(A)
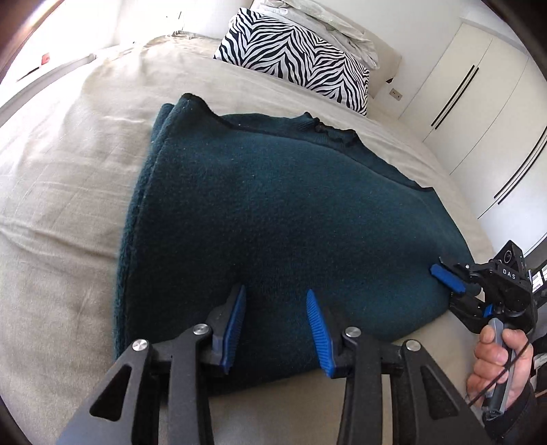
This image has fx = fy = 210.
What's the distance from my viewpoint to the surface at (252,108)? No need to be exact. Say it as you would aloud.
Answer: two hundred sixty-eight millimetres
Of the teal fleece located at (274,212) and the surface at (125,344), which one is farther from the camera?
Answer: the teal fleece located at (274,212)
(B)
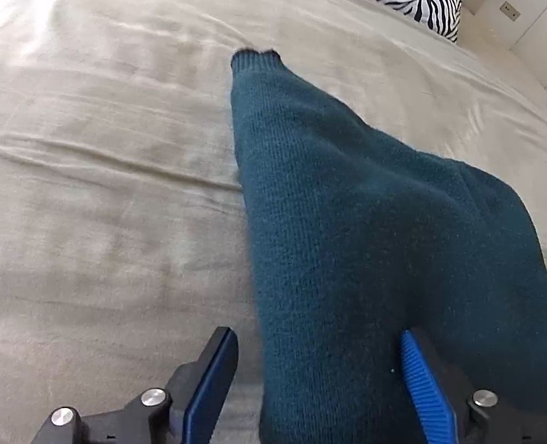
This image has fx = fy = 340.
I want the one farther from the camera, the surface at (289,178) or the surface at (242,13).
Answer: the surface at (242,13)
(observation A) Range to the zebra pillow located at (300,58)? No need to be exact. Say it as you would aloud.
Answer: five hundred thirteen millimetres
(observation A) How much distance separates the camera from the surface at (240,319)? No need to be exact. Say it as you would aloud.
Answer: eighty-nine millimetres
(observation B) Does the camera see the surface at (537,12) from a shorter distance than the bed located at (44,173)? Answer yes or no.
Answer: no
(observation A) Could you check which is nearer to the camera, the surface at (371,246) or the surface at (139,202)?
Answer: the surface at (139,202)
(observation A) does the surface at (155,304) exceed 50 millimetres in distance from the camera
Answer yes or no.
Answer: yes
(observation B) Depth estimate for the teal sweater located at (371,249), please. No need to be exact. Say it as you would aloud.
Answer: one hundred nineteen millimetres
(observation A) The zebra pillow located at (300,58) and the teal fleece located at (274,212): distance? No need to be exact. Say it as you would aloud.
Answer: six hundred eighty-nine millimetres
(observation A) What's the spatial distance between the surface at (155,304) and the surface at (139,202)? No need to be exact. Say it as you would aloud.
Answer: fifty-four millimetres
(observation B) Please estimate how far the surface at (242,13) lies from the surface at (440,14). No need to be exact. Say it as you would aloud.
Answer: six hundred ten millimetres
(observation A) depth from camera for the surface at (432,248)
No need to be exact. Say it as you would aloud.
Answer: one hundred ninety-five millimetres
